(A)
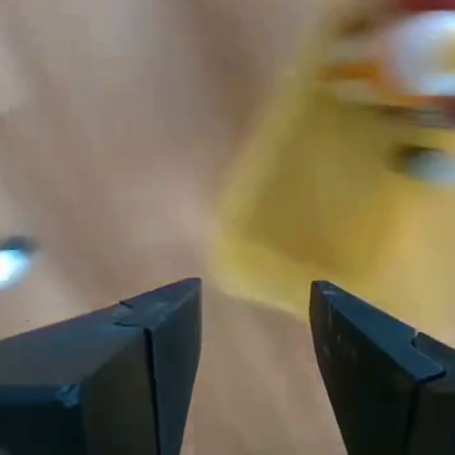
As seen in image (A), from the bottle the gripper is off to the left.
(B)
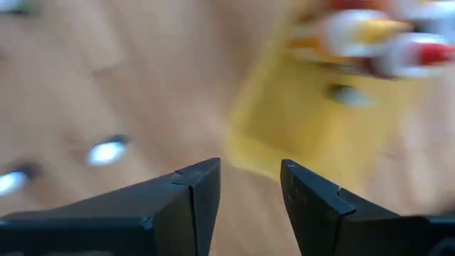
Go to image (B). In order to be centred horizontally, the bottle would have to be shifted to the left.
